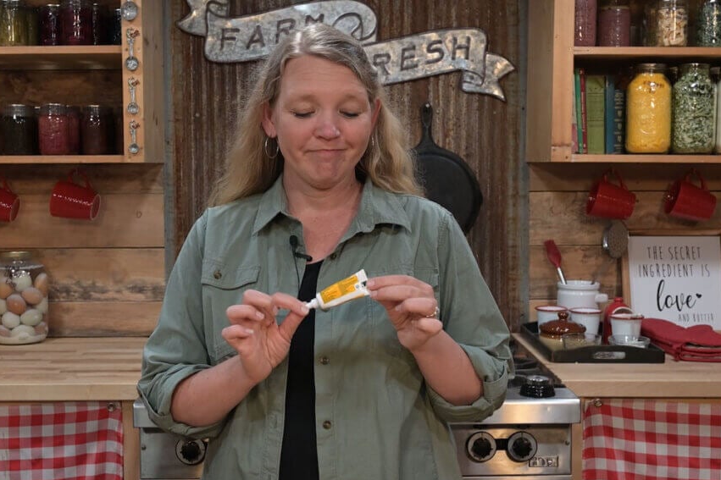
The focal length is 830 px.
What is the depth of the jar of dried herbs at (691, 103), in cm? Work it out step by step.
Endpoints: (695, 62), (692, 154)
Physical size ≈ 24.2 cm
Apparent size = √((695 − 692)² + (154 − 62)²) = 92 px
Depth = focal length × physical size ÷ apparent size = 830 × 24.2 ÷ 92 = 218.3 cm
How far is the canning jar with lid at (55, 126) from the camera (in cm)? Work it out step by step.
Endpoints: (52, 103), (54, 155)
Physical size ≈ 13.9 cm
Apparent size = √((54 − 52)² + (155 − 103)²) = 52 px
Depth = focal length × physical size ÷ apparent size = 830 × 13.9 ÷ 52 = 221.9 cm
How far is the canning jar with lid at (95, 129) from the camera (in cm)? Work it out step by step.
Endpoints: (95, 104), (95, 155)
Physical size ≈ 13.8 cm
Apparent size = 155 − 104 = 51 px
Depth = focal length × physical size ÷ apparent size = 830 × 13.8 ÷ 51 = 224.6 cm
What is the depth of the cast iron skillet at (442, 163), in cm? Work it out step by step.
Endpoints: (426, 102), (467, 234)
Physical size ≈ 40.5 cm
Apparent size = √((467 − 426)² + (234 − 102)²) = 138 px
Depth = focal length × physical size ÷ apparent size = 830 × 40.5 ÷ 138 = 243.6 cm
